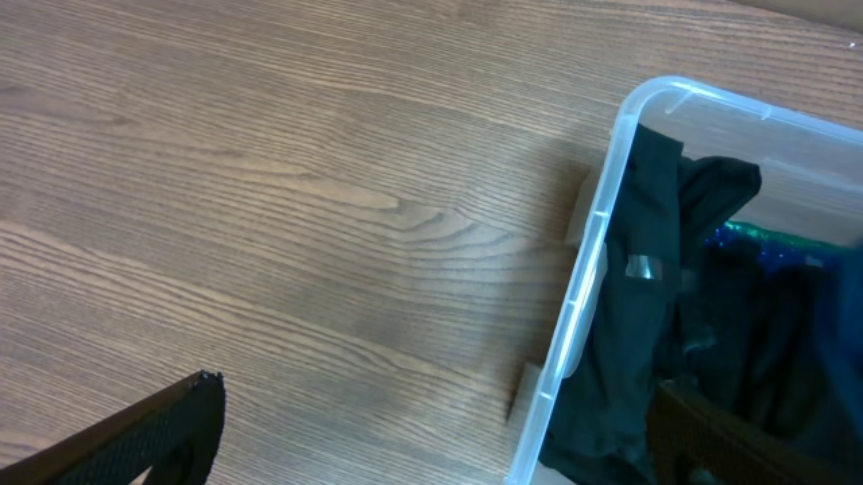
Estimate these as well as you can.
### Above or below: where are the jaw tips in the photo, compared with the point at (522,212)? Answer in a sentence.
In the photo, the jaw tips are below the point at (522,212).

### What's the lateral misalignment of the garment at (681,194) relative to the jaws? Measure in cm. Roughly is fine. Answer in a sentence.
Laterally, the garment at (681,194) lies away from the gripper tips by 16 centimetres to the right.

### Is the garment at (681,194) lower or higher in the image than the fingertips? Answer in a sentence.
In the image, the garment at (681,194) appears higher than the fingertips.

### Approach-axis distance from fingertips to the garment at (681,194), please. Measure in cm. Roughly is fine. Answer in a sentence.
Along where the gripper points, the separation between its tips and the garment at (681,194) is 20 centimetres.

